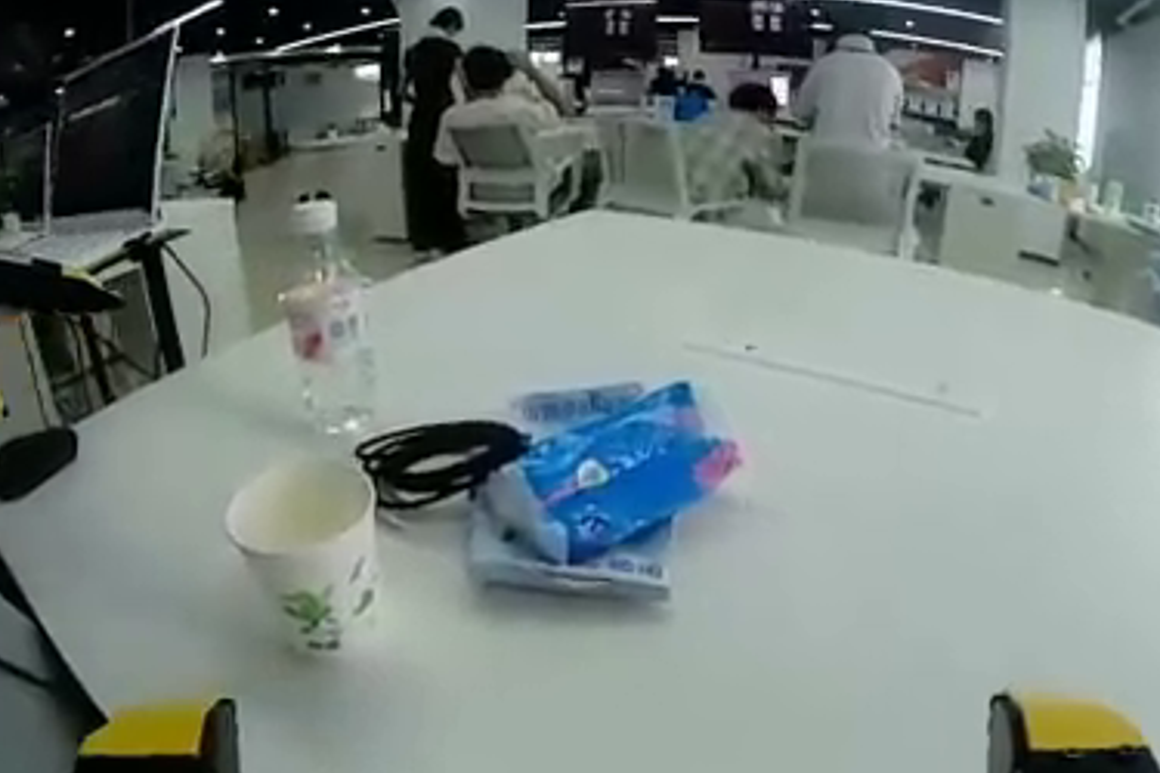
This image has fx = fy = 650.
- If the robot picked up the bottle and carried it over to the white paper cup, would it move up or down in the image?
- Down
- Is the blue packet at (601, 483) on the right-hand or left-hand side of the bottle in this picture?
- Right
- In the photo, is the blue packet right or left of the white paper cup?
- Right
- On screen, must the bottle move down or up to reach the blue packet?
- Down
